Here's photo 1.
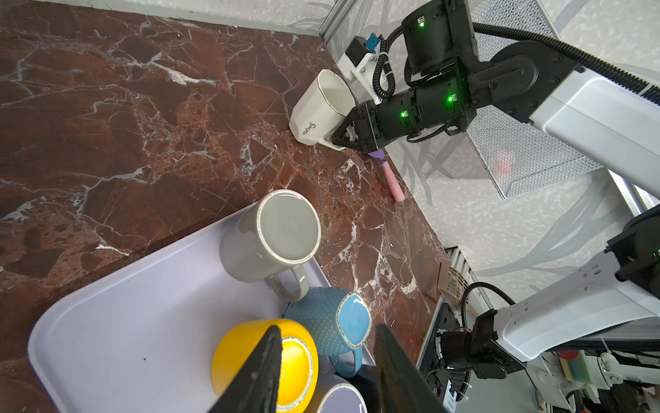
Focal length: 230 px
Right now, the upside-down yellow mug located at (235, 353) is 174 mm from the gripper tips.
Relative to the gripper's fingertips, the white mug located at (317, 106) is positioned 13 mm to the left, 54 mm up and 336 mm forward.
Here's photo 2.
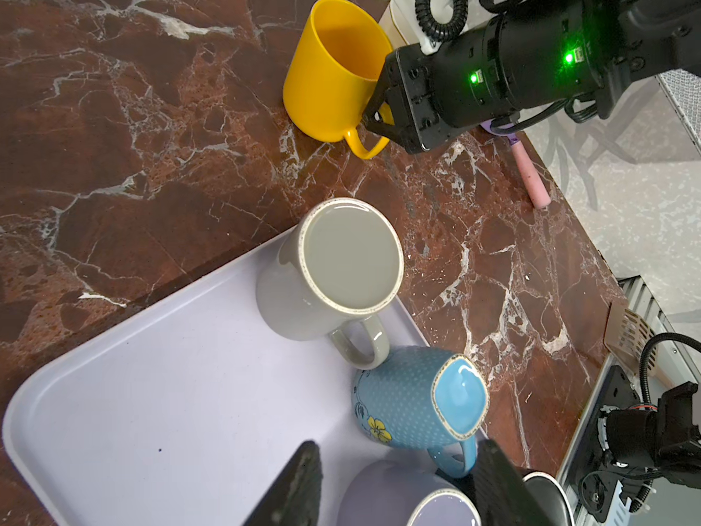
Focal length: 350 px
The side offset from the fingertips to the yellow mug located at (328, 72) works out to 56 mm to the left.
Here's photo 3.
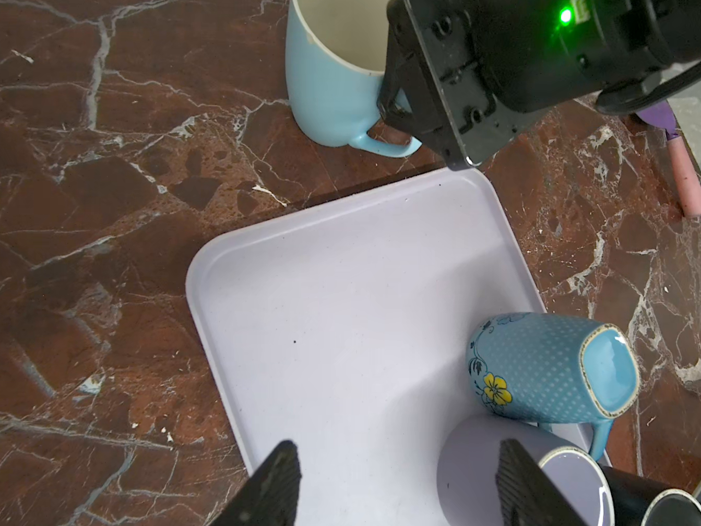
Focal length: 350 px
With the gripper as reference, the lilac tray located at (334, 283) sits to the left.
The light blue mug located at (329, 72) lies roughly 194 mm from the fingertips.
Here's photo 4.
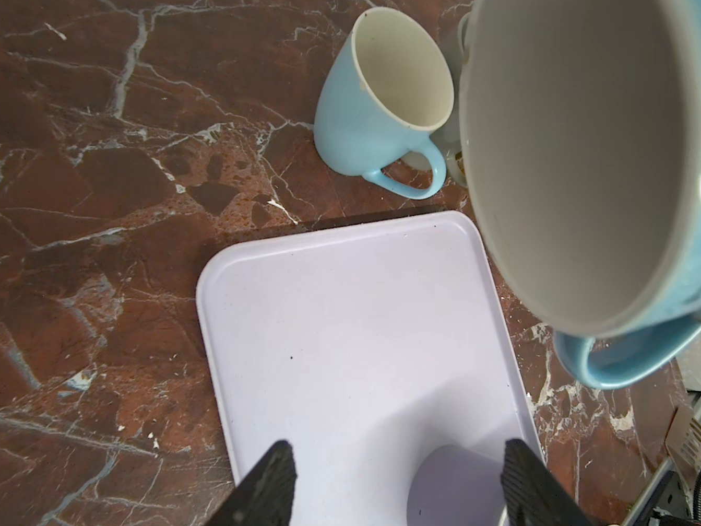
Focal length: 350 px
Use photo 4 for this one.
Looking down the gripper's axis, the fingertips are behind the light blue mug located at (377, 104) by 174 mm.
